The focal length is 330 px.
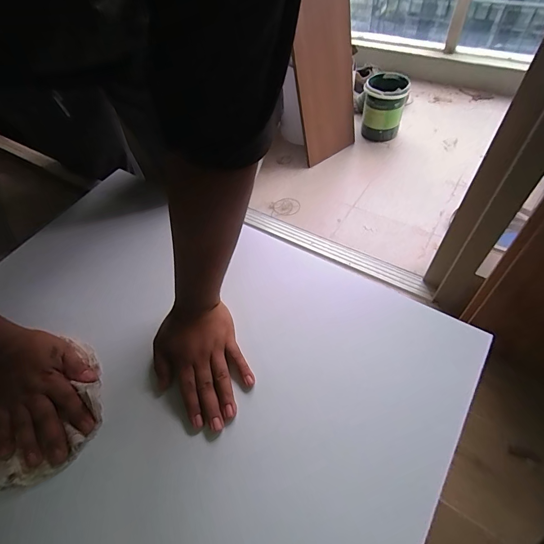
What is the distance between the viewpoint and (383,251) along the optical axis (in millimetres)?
1148

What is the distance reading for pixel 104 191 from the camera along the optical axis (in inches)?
28.25

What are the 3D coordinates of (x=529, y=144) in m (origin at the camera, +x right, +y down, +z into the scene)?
(0.443, -0.219, 0.567)

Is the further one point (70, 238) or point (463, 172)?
point (463, 172)

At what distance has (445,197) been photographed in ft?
4.184

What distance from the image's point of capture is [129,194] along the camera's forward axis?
0.727m

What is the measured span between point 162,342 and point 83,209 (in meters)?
0.415

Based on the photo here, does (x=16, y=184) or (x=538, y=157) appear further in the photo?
(x=16, y=184)

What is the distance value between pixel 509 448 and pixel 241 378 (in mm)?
648

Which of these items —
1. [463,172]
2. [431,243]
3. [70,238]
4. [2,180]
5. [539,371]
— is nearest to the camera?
[70,238]

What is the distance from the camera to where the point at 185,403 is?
41.3cm

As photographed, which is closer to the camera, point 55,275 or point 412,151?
point 55,275

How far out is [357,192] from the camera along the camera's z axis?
1.329 metres

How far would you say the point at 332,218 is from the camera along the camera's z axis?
1228 mm

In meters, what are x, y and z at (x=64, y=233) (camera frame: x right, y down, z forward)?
(-0.409, -0.077, 0.650)

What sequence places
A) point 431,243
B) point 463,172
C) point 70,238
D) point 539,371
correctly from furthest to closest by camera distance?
point 463,172 > point 431,243 > point 539,371 > point 70,238

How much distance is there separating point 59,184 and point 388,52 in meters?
1.922

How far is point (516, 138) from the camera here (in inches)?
22.46

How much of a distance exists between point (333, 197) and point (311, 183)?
118 mm

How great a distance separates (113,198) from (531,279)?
948 millimetres

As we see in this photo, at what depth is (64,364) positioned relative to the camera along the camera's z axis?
0.443 metres

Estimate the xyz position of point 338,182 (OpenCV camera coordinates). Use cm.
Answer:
(27.7, -37.1, 137.0)

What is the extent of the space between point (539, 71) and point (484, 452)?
714 millimetres
